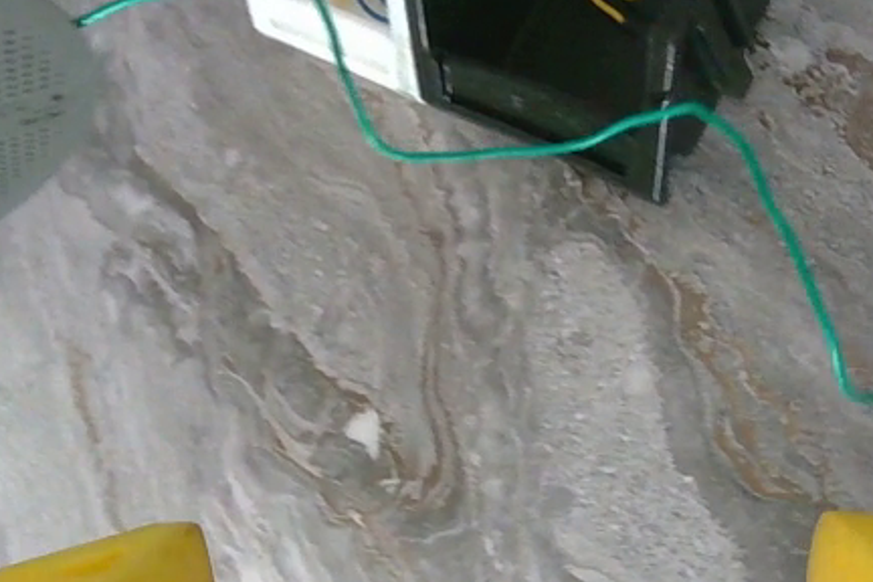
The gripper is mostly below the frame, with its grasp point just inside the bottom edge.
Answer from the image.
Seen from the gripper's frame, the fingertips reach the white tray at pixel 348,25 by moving 7 cm left, 2 cm up and 29 cm forward.
